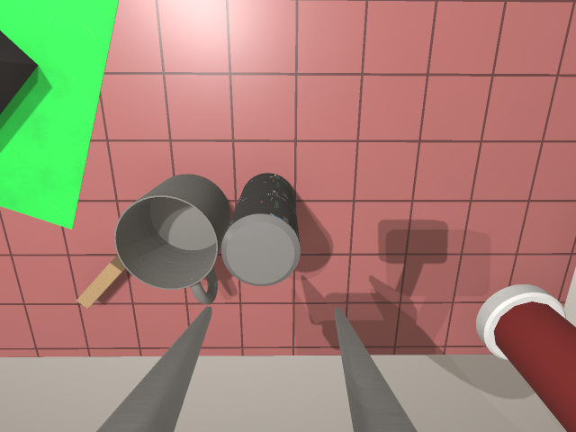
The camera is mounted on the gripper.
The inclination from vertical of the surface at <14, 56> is 0 deg.
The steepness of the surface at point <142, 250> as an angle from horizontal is 90 deg.
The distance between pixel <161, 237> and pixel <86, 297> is 98 millimetres.
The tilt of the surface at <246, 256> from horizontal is 0 deg.
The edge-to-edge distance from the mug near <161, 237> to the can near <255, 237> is 13 millimetres.
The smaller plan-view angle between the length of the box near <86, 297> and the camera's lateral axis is 46 deg.
